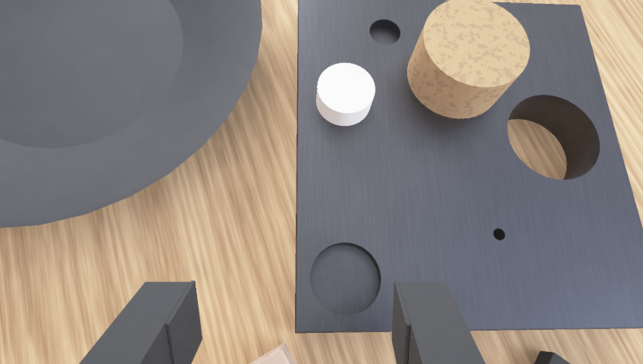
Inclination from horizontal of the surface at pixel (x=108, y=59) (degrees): 0
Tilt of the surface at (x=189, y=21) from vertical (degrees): 66
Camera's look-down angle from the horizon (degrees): 70
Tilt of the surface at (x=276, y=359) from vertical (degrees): 89
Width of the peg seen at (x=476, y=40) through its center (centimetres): 4
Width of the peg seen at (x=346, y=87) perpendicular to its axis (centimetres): 2
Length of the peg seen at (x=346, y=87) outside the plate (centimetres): 1
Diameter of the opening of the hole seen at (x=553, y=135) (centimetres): 4
